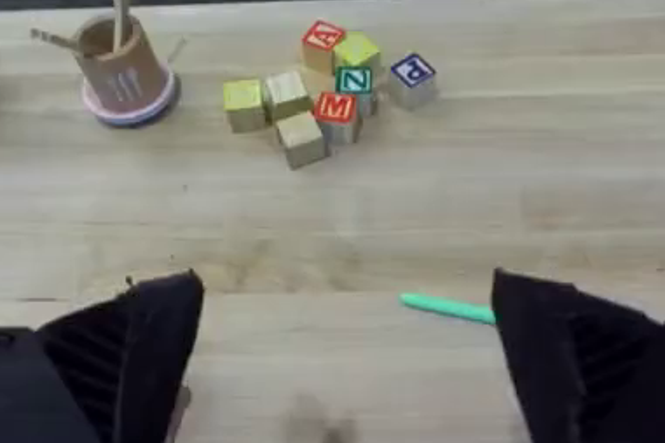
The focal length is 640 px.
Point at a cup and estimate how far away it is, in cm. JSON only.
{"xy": [131, 82], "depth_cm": 52.0}
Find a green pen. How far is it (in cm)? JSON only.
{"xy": [468, 311], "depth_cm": 44.8}
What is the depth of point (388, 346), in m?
0.445
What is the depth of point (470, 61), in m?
0.576
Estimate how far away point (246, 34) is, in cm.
60.6
